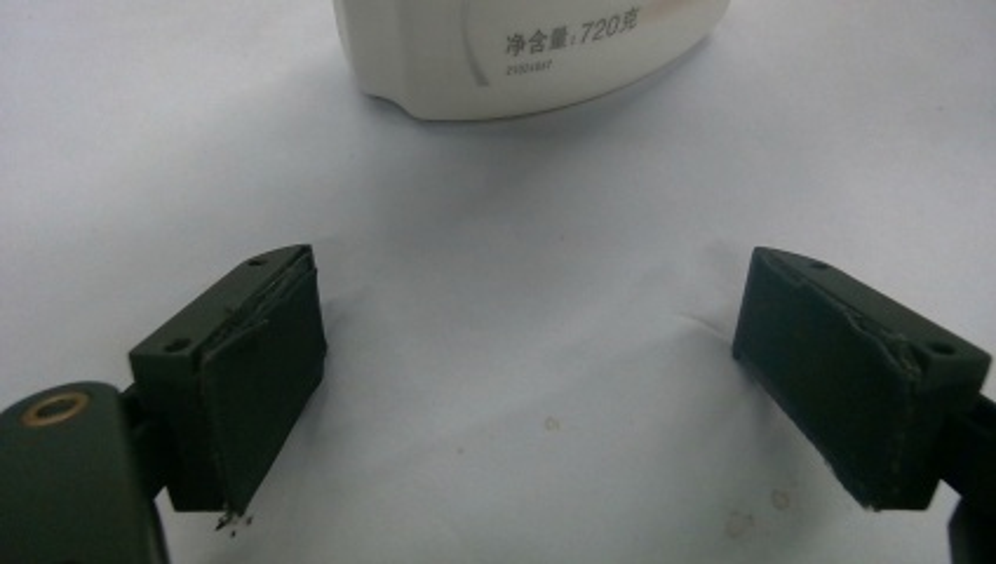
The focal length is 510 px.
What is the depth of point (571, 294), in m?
0.108
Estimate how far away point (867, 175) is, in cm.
12.1
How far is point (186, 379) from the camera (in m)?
0.061
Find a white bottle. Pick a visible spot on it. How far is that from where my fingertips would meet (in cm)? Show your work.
Where the fingertips would meet: pixel (543, 291), depth ≈ 11.2 cm
White bottle: pixel (468, 59), depth ≈ 10.4 cm
Forward = object depth − fingertip depth = 10.4 − 11.2 = -0.8 cm
Right of the fingertips ≈ -1.6 cm
Down from the fingertips ≈ -4.8 cm
Straight-line distance = √(forward² + right² + down²) = √((-0.8)² + (-1.6)² + (-4.8)²) = 5.1 cm
